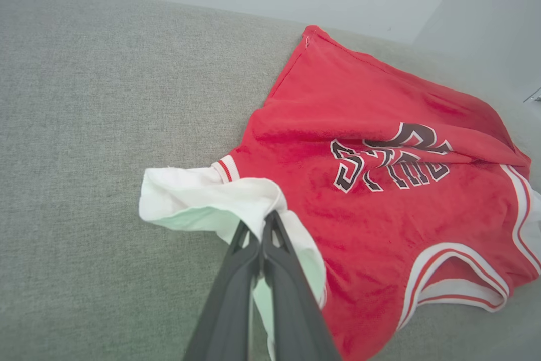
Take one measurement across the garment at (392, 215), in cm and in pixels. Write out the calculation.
Actual size ≈ 27.9 cm
Opposite edges: (250, 116), (508, 296)
Size in pixels = √((508 - 250)² + (296 - 116)²) = 315 px
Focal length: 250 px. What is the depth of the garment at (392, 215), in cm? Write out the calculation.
Distance from the camera = focal length · actual size / size in pixels = 250 · 27.9 / 315 = 22.1 cm
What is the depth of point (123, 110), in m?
0.211
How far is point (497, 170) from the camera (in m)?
0.269
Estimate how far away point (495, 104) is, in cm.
36.6
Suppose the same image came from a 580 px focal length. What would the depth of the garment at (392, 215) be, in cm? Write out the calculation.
Distance from the camera = focal length · actual size / size in pixels = 580 · 27.9 / 315 = 51.4 cm
